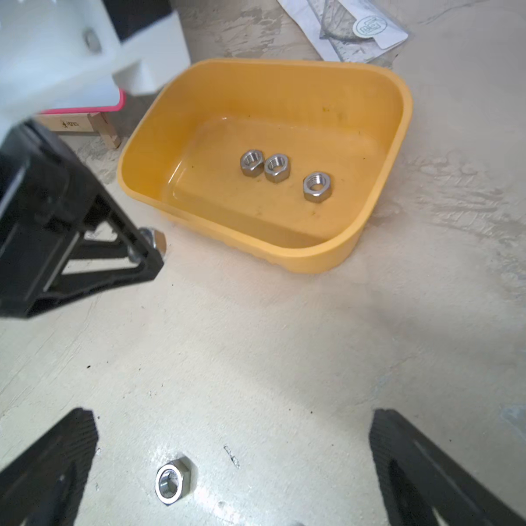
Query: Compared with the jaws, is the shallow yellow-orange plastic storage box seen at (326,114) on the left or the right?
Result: right
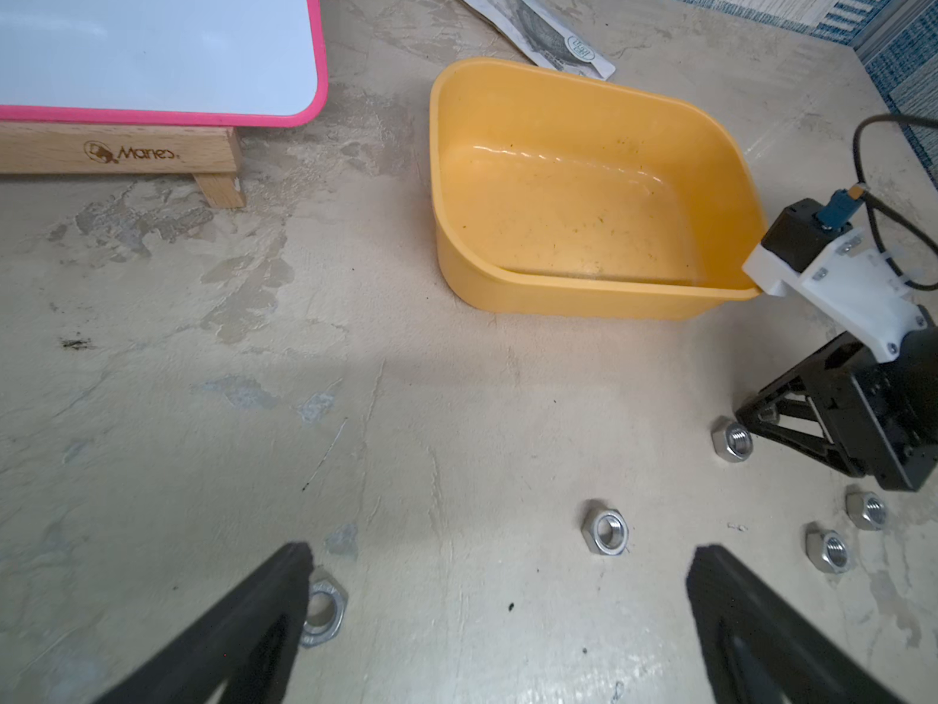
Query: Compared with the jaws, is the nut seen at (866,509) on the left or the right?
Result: right
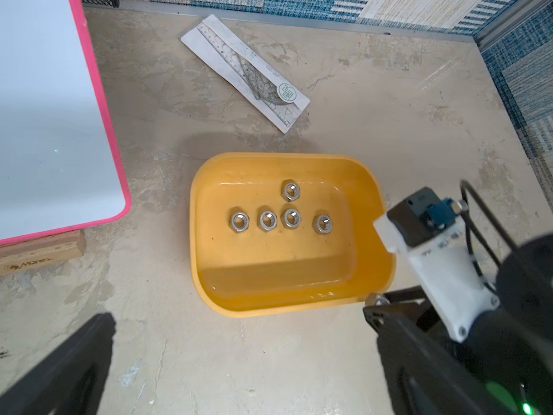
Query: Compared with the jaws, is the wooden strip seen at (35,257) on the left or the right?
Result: left
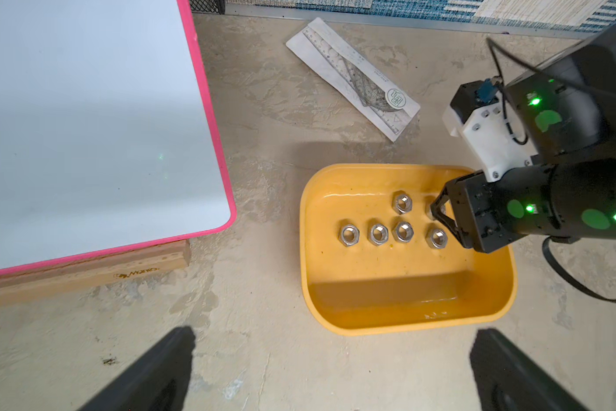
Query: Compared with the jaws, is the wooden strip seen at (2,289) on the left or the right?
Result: left
